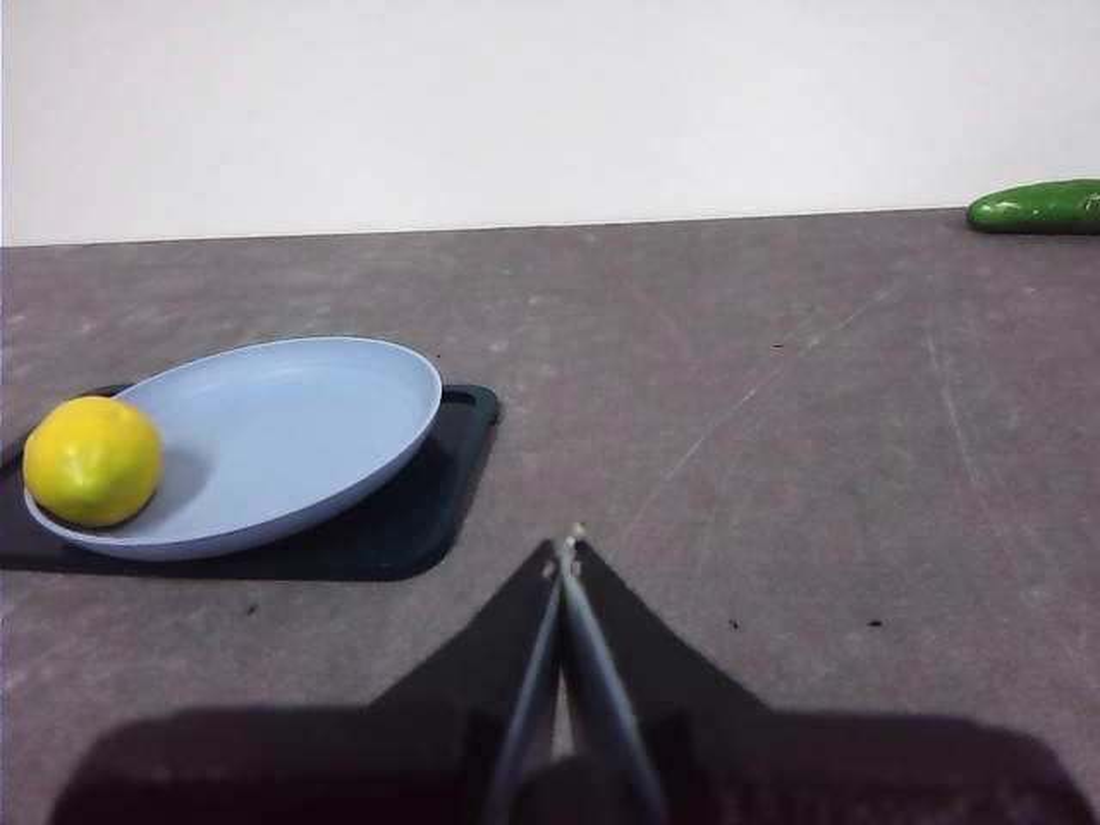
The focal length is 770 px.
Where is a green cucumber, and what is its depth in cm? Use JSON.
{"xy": [1035, 207], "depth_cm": 64.8}
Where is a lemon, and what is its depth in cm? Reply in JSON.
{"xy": [91, 458], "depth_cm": 33.8}
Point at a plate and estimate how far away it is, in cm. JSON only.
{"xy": [294, 432], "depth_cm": 42.6}
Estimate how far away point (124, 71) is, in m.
0.725
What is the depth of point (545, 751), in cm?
11.1
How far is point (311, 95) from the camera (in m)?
0.725
